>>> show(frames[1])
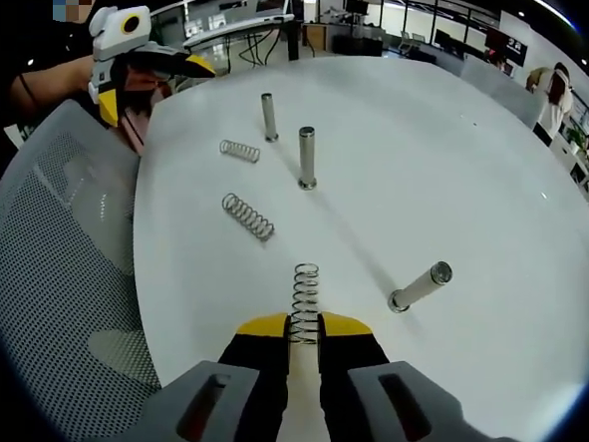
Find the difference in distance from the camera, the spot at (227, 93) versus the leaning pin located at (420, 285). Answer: 27.5 cm.
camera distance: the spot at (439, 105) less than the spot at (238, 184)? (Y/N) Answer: N.
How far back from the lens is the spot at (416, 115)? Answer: 29.4 cm.
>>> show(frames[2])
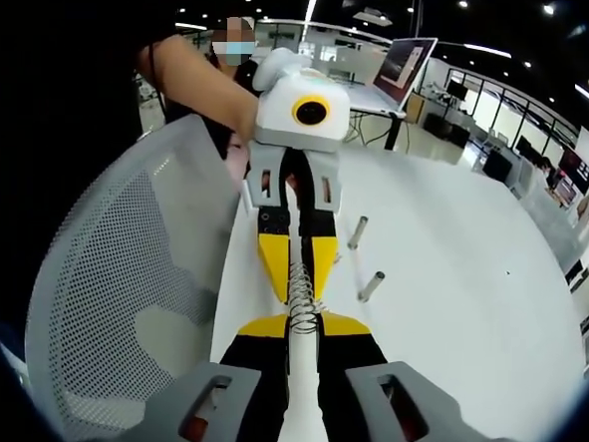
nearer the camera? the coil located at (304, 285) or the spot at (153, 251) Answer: The coil located at (304, 285).
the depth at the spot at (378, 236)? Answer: 34.1 cm.
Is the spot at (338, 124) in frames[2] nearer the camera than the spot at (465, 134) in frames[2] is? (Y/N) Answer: Y.
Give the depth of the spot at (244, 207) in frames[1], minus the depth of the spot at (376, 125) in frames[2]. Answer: -287.5 cm.
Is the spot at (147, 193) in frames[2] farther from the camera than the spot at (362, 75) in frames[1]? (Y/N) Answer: N.
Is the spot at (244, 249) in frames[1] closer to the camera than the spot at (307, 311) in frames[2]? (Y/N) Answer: N.
